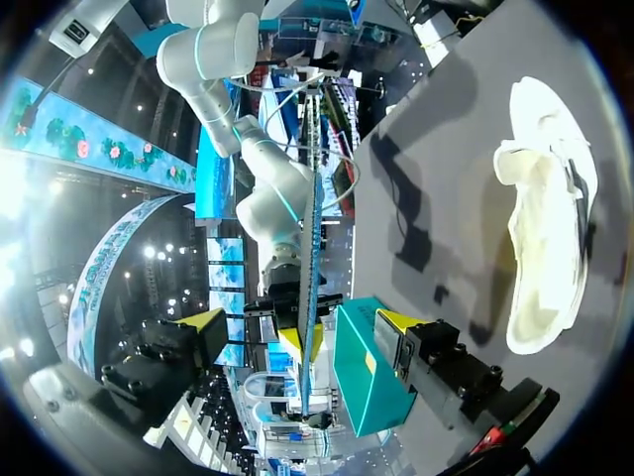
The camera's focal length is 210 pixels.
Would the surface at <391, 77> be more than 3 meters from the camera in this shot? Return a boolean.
False

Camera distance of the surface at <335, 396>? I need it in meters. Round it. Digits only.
3.98

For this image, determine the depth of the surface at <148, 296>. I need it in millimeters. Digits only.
3944

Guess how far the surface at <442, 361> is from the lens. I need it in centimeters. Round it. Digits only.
5

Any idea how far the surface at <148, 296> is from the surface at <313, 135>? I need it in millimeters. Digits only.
5174

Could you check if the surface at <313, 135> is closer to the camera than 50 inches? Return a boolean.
False

